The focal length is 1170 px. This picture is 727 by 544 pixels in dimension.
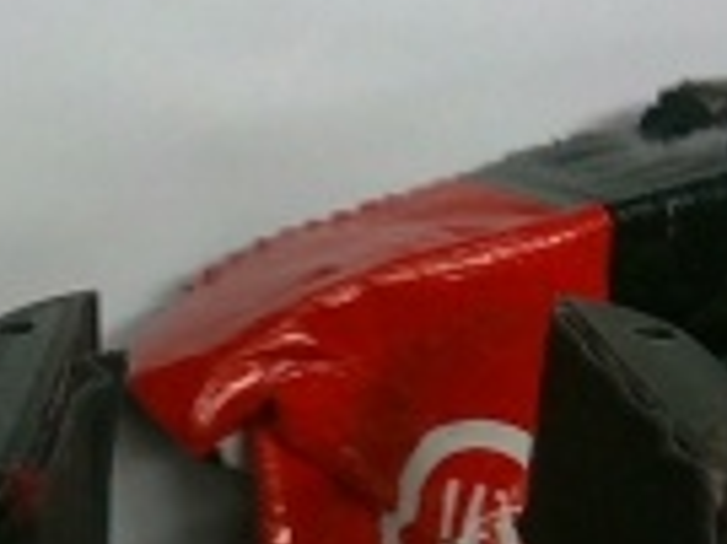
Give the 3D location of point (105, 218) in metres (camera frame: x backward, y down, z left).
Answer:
(-0.141, -0.007, 0.032)

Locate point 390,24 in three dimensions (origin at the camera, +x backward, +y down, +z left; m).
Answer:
(-0.168, -0.034, -0.003)

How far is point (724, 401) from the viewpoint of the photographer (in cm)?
8.2

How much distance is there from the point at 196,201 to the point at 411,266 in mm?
51

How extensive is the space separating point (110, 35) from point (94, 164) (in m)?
0.020

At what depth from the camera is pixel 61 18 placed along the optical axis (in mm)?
154

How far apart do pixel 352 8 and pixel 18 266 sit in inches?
2.45

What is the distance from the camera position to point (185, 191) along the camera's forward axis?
0.480ft

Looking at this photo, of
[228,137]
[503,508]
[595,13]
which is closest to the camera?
[503,508]

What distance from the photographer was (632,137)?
0.151 metres

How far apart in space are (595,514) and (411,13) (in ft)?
0.329

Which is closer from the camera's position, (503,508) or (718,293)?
(503,508)

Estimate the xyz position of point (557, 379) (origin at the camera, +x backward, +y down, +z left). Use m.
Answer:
(-0.093, 0.008, -0.015)

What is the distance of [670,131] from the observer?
0.146m

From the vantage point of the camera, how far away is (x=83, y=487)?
86 mm

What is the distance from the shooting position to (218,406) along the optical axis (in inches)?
3.74

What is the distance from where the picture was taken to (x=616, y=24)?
179 mm

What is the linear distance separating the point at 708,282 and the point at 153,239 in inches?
2.50

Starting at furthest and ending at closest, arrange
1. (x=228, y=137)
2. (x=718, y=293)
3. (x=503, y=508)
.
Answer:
1. (x=228, y=137)
2. (x=718, y=293)
3. (x=503, y=508)

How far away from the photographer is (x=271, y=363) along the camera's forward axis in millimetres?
97

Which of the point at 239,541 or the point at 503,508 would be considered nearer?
the point at 503,508

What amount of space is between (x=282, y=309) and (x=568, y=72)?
0.284 ft
